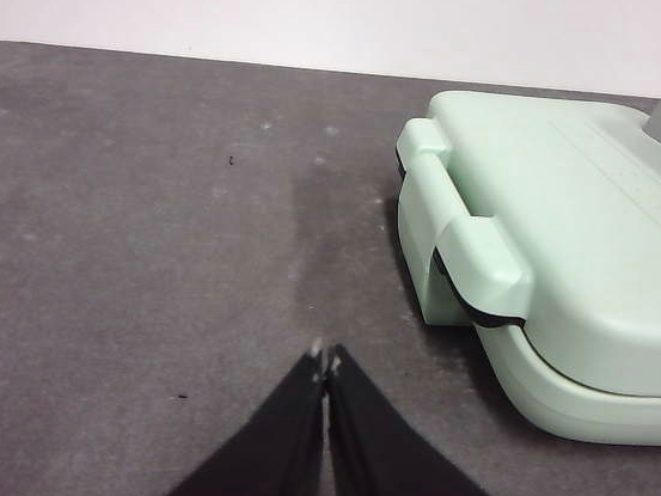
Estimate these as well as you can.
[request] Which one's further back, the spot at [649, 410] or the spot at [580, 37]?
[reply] The spot at [580, 37].
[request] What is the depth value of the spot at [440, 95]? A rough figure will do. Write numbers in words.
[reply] Forty centimetres.
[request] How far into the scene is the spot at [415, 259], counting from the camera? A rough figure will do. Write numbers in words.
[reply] Thirty-two centimetres.
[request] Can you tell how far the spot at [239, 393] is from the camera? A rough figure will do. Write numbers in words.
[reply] Twenty-six centimetres.
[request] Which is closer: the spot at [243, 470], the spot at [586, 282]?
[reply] The spot at [243, 470].
